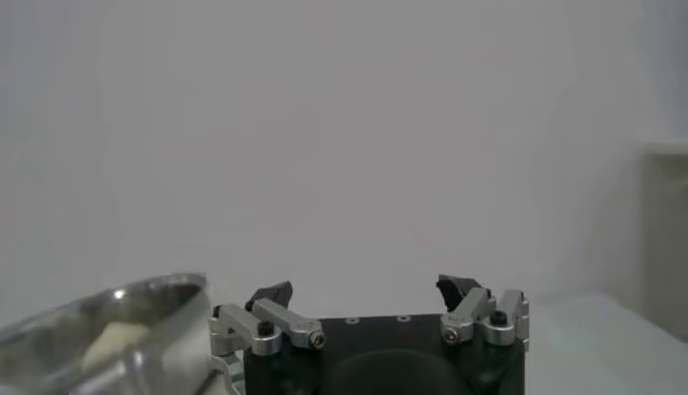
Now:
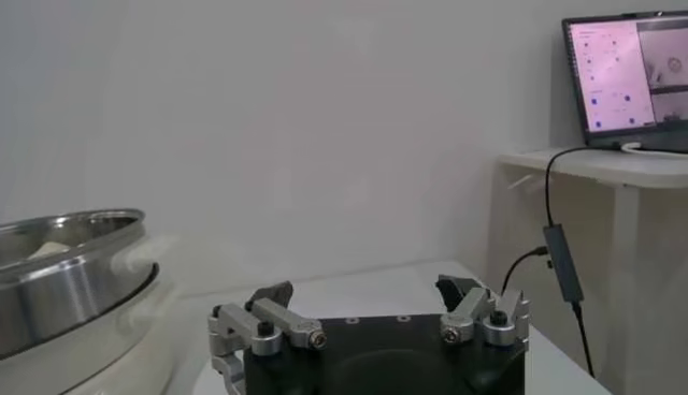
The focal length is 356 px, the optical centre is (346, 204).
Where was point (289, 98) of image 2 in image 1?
[360, 115]
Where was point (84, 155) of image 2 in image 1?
[148, 213]
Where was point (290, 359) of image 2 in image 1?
on the gripper
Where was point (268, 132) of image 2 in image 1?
[339, 160]
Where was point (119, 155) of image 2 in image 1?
[182, 208]
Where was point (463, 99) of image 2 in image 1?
[585, 79]
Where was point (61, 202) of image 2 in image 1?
[132, 266]
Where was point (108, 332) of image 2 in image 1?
out of view
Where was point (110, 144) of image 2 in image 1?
[172, 198]
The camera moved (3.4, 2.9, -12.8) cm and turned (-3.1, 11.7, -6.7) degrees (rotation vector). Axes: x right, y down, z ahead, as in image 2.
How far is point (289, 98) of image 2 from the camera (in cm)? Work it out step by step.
Same point in image 1: (360, 115)
Lens distortion: small
Without the rotation = (360, 115) rotated by (3.1, -11.7, 6.7) degrees = (298, 91)
Shift in x = 298 − 289 = 9 px, too small to triangulate
Depth ≈ 67.8 cm
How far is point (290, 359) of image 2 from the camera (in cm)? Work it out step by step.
Same point in image 1: it moves with the camera, so can't triangulate
Depth ≈ 14.3 cm
